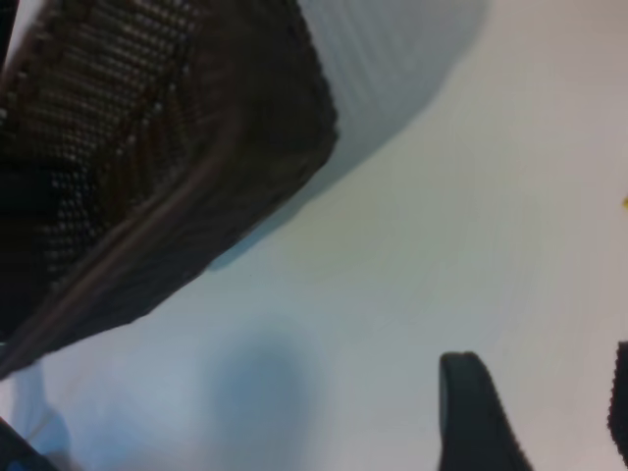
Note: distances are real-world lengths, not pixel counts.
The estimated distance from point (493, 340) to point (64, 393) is 0.45 meters.
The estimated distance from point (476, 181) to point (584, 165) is 0.06 meters.
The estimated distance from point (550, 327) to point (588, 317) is 0.02 meters.
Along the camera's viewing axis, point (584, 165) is 0.30 meters out.
